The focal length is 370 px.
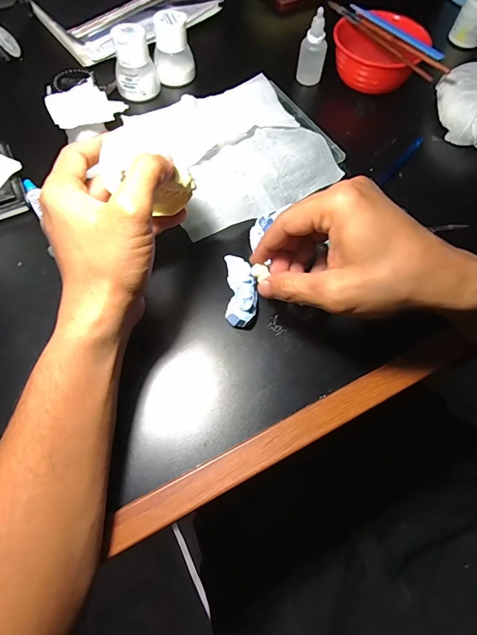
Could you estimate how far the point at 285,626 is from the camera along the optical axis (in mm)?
416

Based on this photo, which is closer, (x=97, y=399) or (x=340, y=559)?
(x=97, y=399)

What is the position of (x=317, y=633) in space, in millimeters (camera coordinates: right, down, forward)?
(87, 349, 404)

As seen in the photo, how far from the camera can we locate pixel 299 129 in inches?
15.81

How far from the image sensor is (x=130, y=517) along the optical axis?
0.813ft

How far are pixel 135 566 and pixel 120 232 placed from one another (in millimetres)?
984

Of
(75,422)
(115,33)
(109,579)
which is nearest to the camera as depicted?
(75,422)

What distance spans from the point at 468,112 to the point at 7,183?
1.590 feet

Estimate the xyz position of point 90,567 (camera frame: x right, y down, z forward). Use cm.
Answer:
(-8.6, 14.6, 21.3)

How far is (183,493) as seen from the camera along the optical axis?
256 mm

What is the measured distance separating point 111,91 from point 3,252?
0.788ft

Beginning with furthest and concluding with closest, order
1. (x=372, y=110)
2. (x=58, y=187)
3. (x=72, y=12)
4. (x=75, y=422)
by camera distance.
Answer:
1. (x=72, y=12)
2. (x=372, y=110)
3. (x=58, y=187)
4. (x=75, y=422)

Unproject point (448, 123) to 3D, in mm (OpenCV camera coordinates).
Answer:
(243, -225, 423)

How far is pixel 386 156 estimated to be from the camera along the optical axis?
1.347ft

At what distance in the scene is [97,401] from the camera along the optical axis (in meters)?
0.221

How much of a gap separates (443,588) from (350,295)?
0.239m

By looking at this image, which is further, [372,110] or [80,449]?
[372,110]

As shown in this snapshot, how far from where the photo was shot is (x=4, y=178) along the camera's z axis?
1.137 feet

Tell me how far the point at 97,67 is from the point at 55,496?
0.495 metres

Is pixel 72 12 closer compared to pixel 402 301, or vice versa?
pixel 402 301

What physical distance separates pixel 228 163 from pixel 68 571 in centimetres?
35.7

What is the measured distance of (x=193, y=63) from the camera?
452mm

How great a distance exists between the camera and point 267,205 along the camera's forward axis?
0.368 meters
